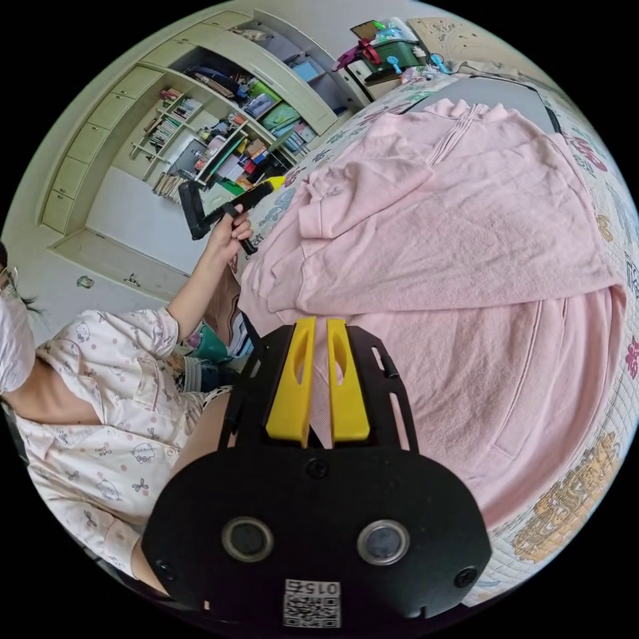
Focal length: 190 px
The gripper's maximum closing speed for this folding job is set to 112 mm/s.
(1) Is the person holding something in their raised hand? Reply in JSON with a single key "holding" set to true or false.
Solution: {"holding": true}
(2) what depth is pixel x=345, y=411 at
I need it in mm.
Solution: The estimated depth of pixel x=345, y=411 from the camera is 67 millimeters.
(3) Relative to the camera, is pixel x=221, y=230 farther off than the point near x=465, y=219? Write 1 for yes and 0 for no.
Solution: 1
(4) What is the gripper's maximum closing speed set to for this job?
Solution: 112 mm/s
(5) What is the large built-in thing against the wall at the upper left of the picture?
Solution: a shelving unit with cupboards
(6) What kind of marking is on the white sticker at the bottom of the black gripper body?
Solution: a QR code with printed characters
